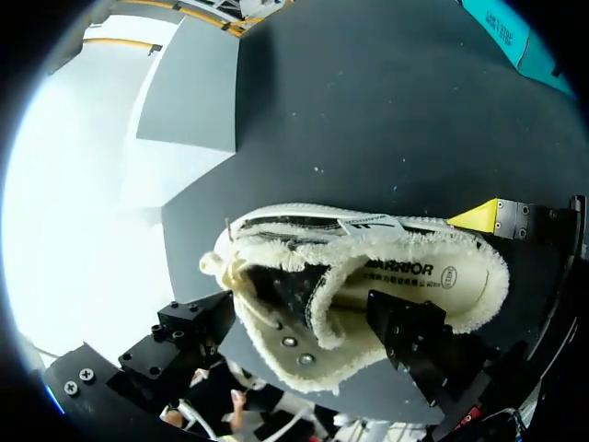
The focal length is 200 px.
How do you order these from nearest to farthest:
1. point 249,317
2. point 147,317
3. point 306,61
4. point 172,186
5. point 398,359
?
point 398,359 < point 249,317 < point 306,61 < point 172,186 < point 147,317

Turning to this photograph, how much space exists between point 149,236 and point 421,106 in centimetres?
158.0

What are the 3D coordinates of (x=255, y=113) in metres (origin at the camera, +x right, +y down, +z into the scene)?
(-0.063, -0.150, 0.219)

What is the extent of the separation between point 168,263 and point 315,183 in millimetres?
509

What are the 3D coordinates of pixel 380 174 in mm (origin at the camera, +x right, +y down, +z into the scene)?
(63, -44, 146)

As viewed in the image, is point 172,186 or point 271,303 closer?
point 271,303

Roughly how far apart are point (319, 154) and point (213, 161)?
16.9cm

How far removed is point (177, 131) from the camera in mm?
168

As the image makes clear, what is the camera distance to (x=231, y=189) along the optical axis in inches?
9.92

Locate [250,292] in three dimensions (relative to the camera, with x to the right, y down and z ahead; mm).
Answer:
(-39, 48, 135)

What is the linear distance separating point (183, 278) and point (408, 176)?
0.483 meters

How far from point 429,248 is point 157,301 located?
1.599m

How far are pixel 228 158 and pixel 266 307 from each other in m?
0.214

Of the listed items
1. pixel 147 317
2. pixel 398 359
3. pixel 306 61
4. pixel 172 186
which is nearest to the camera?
pixel 398 359

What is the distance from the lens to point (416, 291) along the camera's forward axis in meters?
0.117

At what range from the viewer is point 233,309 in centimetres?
11.0

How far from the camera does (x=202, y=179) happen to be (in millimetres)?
296

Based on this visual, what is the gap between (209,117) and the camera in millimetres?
204

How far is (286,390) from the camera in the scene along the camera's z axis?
0.780ft

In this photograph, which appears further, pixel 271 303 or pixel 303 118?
pixel 303 118

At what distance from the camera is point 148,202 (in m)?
0.367

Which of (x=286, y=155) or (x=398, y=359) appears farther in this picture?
(x=286, y=155)

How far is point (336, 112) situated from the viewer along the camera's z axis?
0.527ft
